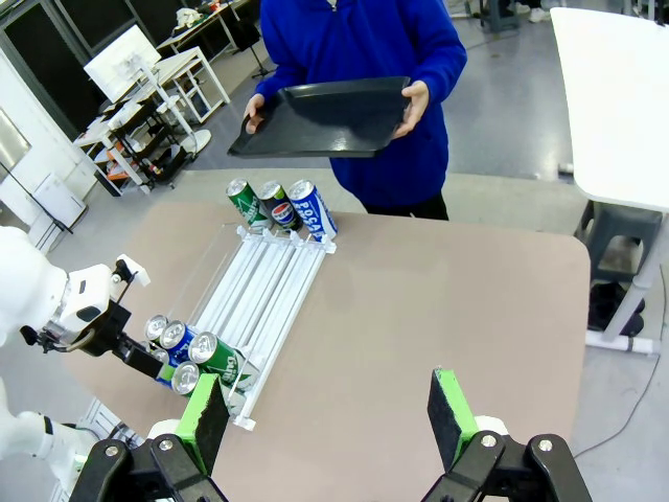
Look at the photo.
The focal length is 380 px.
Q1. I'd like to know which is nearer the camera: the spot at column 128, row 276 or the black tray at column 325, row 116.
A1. spot at column 128, row 276

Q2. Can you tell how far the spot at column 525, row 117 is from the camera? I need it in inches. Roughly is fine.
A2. 82

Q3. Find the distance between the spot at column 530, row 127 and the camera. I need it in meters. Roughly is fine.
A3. 2.02

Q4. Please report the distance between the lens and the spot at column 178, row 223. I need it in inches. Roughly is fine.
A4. 39

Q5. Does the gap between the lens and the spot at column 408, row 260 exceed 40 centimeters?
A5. Yes

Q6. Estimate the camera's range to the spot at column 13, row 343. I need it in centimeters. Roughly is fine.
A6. 255

